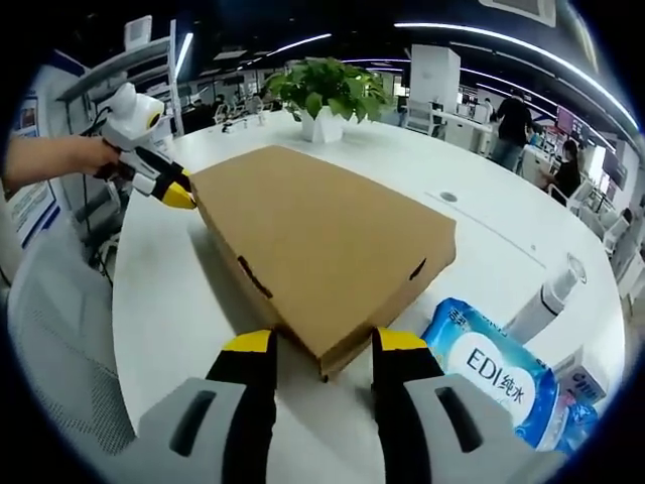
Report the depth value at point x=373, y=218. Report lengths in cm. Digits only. 15.5
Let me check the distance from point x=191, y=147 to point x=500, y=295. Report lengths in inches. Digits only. 45.6
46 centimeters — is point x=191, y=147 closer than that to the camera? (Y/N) N
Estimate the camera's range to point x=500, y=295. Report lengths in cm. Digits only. 19.1
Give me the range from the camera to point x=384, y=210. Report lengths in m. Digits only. 0.163
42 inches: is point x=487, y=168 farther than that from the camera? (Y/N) N
